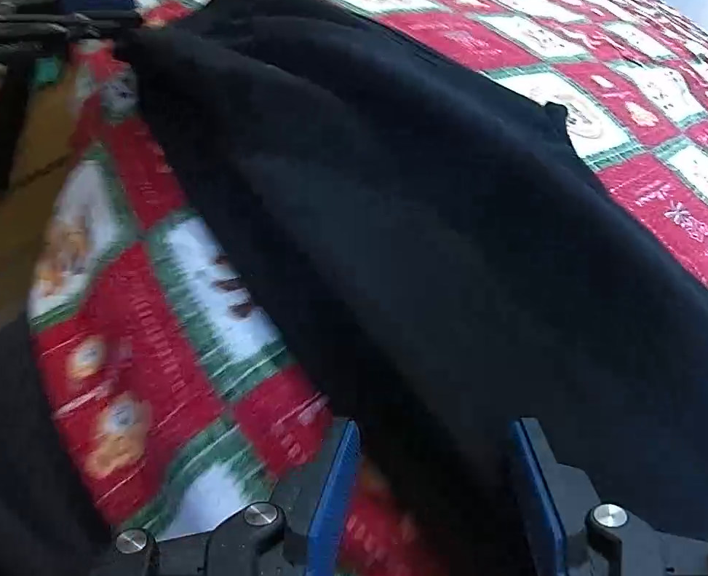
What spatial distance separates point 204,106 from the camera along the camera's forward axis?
192mm

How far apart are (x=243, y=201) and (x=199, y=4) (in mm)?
269

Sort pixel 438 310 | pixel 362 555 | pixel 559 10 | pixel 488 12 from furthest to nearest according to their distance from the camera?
1. pixel 559 10
2. pixel 488 12
3. pixel 438 310
4. pixel 362 555

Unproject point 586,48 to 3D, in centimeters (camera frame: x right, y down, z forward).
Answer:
(20.3, -22.7, 33.0)

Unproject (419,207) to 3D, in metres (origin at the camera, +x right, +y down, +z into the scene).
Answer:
(0.023, -0.029, 0.157)

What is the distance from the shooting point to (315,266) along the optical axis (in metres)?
0.149

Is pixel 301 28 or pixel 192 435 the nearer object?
pixel 192 435

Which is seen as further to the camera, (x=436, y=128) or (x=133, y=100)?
(x=133, y=100)

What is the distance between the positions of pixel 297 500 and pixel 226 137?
0.153 m

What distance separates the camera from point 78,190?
215mm

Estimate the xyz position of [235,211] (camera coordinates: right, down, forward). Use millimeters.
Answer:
(-47, -30, 171)

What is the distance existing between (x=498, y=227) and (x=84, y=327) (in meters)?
0.177

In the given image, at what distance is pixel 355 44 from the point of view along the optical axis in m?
0.189

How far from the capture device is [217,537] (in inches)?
2.74

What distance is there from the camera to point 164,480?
134mm

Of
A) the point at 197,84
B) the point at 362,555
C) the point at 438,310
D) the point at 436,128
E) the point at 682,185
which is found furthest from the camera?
the point at 682,185

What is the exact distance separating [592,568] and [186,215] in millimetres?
188

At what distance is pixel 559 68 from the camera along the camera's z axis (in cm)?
27.6

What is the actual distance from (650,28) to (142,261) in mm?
714

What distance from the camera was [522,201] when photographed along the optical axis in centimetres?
14.7

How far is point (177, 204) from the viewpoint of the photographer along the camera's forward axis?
19.0 centimetres

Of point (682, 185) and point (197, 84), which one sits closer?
point (197, 84)

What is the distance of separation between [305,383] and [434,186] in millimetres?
82
